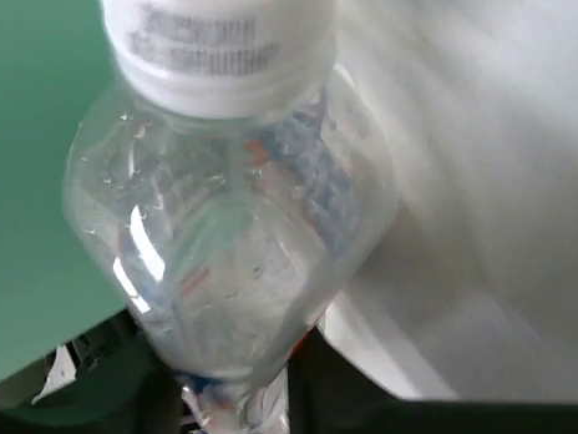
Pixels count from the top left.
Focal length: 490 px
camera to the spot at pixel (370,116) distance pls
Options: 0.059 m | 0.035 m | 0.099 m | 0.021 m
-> 0.099 m
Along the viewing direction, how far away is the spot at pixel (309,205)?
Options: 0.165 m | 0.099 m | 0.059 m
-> 0.099 m
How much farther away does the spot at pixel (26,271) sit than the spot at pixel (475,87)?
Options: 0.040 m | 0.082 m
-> 0.082 m
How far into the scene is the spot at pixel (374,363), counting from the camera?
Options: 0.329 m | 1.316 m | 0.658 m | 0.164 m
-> 0.164 m
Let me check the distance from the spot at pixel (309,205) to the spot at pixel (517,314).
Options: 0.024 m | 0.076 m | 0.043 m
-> 0.043 m
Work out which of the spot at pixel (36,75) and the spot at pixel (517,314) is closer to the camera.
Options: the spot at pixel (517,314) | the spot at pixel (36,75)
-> the spot at pixel (517,314)
